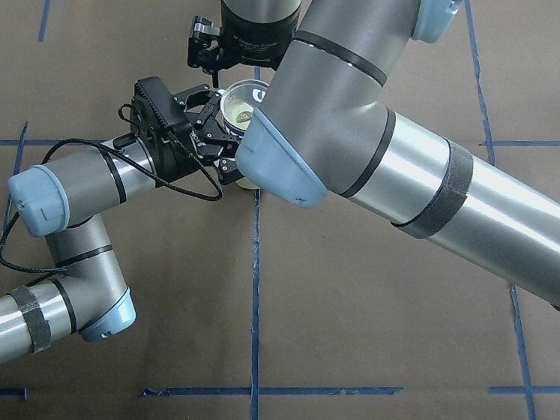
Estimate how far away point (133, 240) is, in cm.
83.1
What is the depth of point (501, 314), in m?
0.796
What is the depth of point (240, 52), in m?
0.516
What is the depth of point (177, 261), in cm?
82.5
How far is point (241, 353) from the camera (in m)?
0.774
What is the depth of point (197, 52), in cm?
56.1
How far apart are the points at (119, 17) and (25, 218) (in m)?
0.562
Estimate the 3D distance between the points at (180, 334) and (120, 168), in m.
0.305
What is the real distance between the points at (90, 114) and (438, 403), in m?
0.730
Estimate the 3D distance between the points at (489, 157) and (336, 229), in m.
0.296
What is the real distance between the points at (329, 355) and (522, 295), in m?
0.313
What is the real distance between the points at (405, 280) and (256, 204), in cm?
26.4
